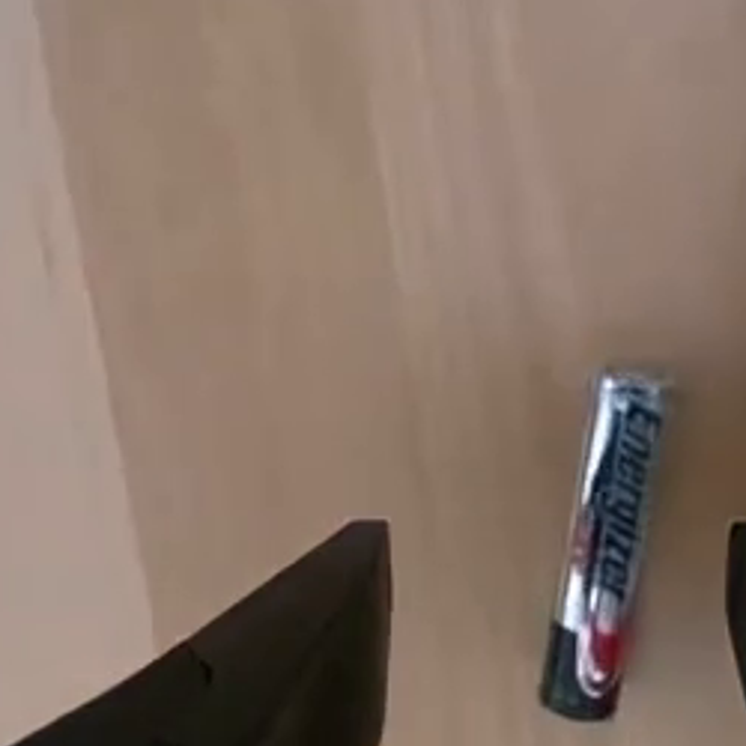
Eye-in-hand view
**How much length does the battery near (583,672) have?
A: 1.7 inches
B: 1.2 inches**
A: 1.7 inches

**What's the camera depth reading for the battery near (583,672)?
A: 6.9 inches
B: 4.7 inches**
B: 4.7 inches

